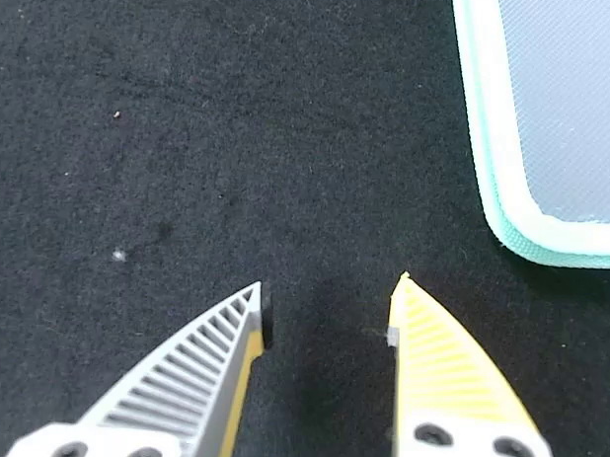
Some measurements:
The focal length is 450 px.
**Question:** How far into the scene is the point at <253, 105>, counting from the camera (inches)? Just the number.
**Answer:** 7.0

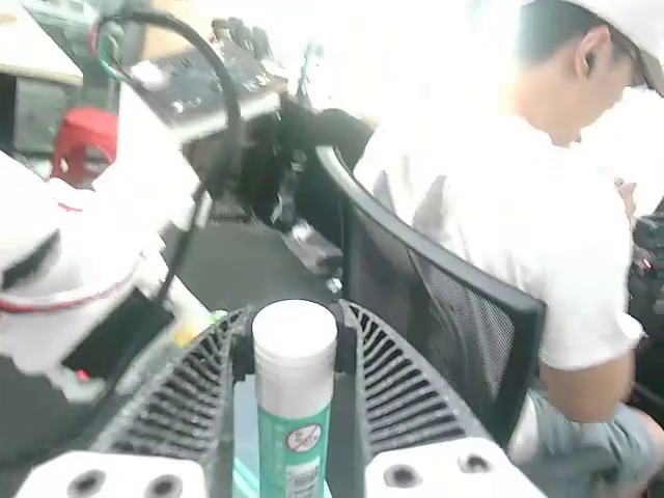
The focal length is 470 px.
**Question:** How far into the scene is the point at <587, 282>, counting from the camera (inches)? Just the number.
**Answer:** 20.1

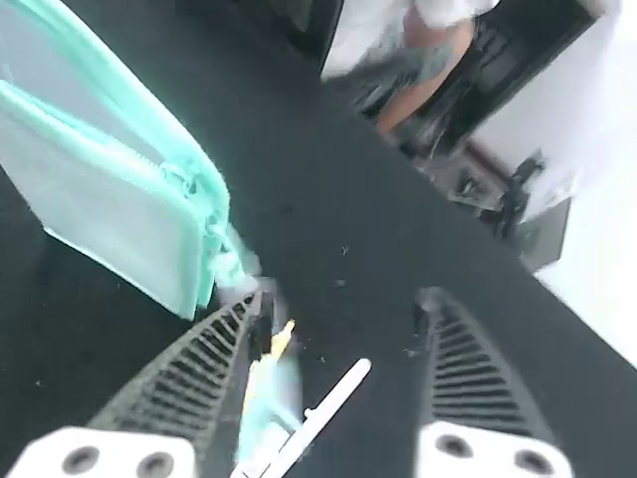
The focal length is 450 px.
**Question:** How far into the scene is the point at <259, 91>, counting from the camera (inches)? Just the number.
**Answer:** 18.2

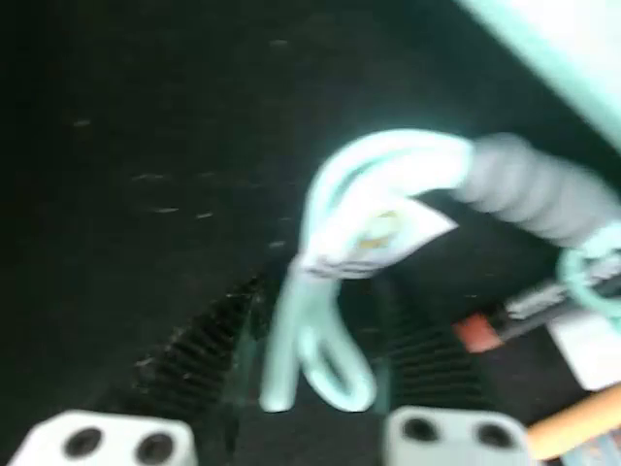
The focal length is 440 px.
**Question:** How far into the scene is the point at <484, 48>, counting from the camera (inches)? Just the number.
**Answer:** 3.5

